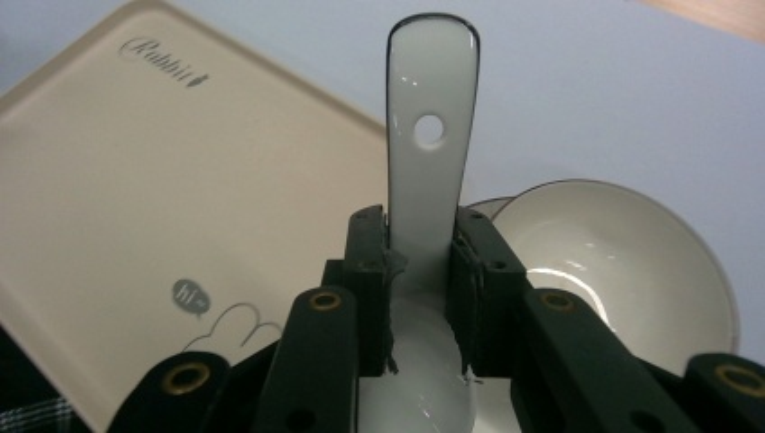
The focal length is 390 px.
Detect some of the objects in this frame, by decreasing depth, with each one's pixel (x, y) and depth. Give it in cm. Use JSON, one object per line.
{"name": "beige tray", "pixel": [166, 188], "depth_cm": 30.0}
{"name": "white bowl", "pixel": [648, 275], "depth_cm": 20.6}

